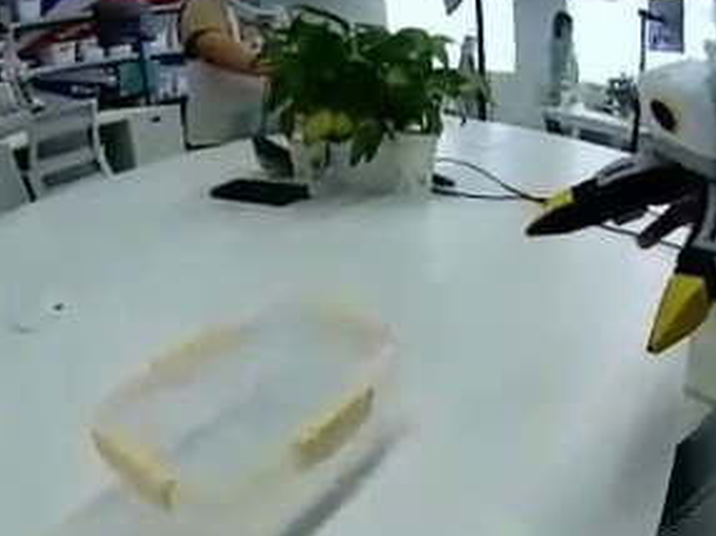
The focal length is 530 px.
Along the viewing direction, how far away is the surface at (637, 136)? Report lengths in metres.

2.642 m

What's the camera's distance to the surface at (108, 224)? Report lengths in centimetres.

79.0 cm

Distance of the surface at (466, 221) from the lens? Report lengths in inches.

31.1 in

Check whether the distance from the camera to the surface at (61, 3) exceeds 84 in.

Yes

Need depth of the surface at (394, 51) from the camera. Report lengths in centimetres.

79.5 cm

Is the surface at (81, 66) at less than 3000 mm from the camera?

No

